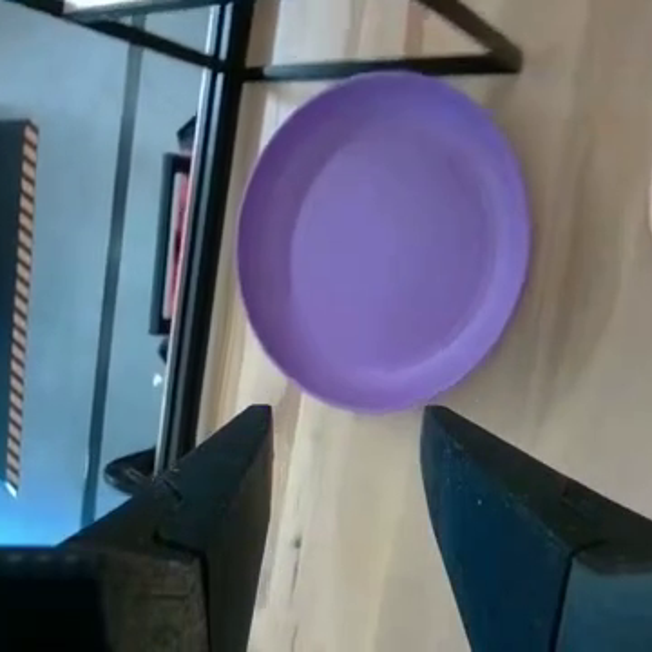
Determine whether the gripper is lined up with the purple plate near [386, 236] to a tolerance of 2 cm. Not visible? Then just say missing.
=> No.
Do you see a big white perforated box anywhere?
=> No.
